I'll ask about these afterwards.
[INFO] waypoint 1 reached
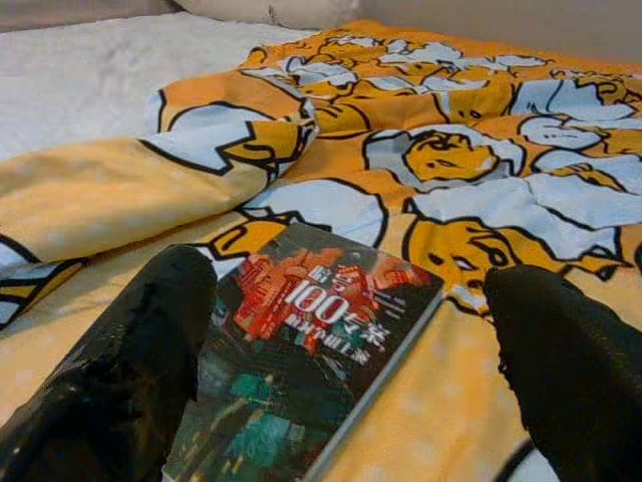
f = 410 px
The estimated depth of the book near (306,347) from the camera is two hundred fifty-two millimetres.
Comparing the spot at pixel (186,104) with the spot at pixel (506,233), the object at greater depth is the spot at pixel (186,104).
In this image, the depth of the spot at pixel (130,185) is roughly three hundred thirty-five millimetres.
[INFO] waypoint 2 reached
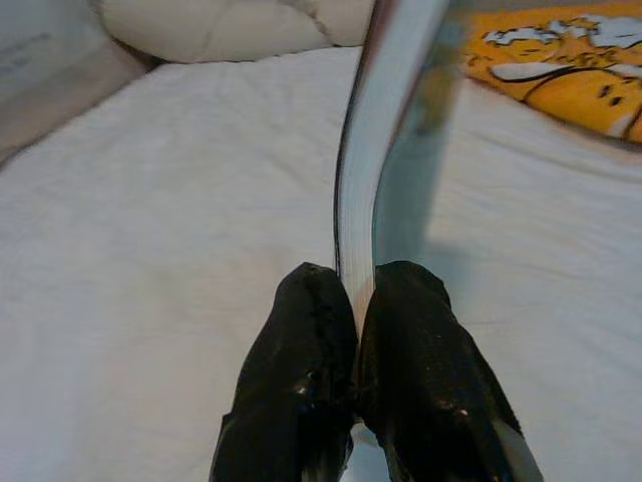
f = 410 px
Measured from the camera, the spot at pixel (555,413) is two hundred thirty-one millimetres away.
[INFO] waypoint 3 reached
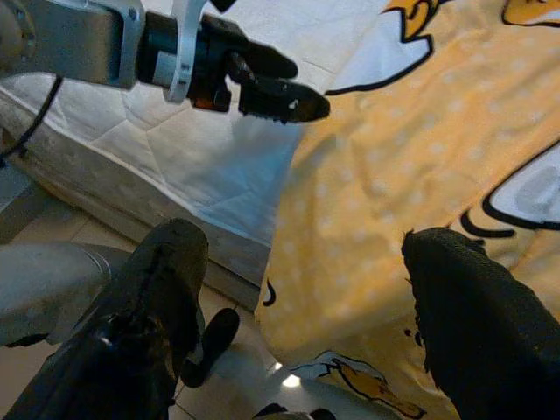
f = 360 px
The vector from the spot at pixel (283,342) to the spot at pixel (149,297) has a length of three hundred thirty-one millimetres.
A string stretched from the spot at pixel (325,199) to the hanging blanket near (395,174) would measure sixty-two millimetres.
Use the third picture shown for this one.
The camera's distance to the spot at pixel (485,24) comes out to three hundred twenty-eight millimetres.
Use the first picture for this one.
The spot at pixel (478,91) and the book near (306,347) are five hundred forty-one millimetres apart.
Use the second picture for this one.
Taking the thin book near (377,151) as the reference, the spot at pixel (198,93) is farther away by seven hundred seven millimetres.
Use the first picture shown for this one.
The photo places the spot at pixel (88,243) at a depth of two hundred ninety-four millimetres.
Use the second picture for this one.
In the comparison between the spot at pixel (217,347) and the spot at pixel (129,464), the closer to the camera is the spot at pixel (129,464).
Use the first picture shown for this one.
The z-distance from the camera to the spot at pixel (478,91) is six hundred twenty-eight millimetres.
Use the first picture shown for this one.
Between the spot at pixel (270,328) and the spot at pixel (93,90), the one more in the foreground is the spot at pixel (270,328).
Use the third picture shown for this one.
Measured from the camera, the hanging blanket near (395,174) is two hundred ninety-four millimetres away.
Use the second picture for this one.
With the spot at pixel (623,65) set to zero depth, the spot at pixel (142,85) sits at two hundred sixty millimetres.
